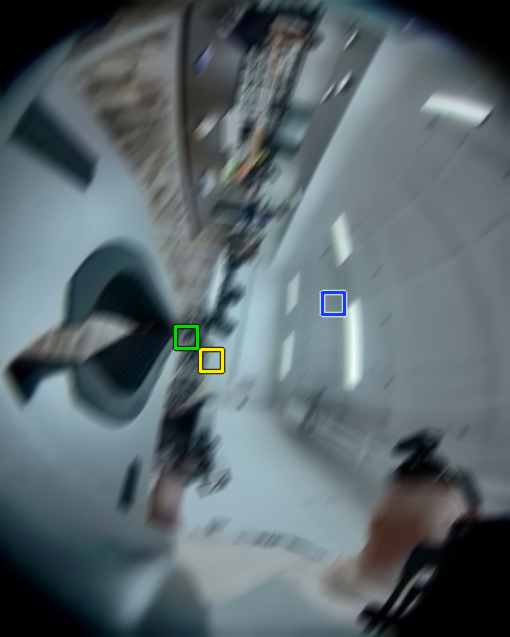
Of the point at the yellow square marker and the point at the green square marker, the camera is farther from the point at the yellow square marker.
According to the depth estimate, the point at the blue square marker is 3.4 m from the camera.
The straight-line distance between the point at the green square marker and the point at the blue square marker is 3.6 m.
